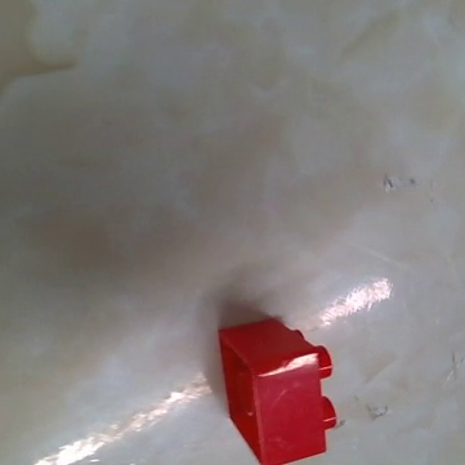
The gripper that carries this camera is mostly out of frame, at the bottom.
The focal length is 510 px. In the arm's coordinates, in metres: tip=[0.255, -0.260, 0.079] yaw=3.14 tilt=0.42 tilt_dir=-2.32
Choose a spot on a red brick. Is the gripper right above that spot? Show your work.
Red brick: pixel (276, 393)
Where the gripper would land: (151, 356)
Offset right in the image ≈ 0.028 m
Offset up in the image ≈ -0.002 m
Image right, in the arm's axes = (cos(yaw), sin(yaw)) = (cos(3.14), sin(3.14)) = (-1.000, 0.002)
Image up, in the arm's axes = (-sin(yaw), cos(yaw)) = (-0.002, -1.000)
Move = offset right × image right + offset up × image up = 0.028 × (-1.000, 0.002) + (-0.002) × (-0.002, -1.000) = (-0.028, 0.002) m
New position = tip + move = (0.255, -0.260) + (-0.028, 0.002) = (0.227, -0.258) m
Length of the move = √((-0.028)² + 0.002²) = 0.028 m
Lined up (within 0.02 m)? 0.028 ≥ 0.02, so no
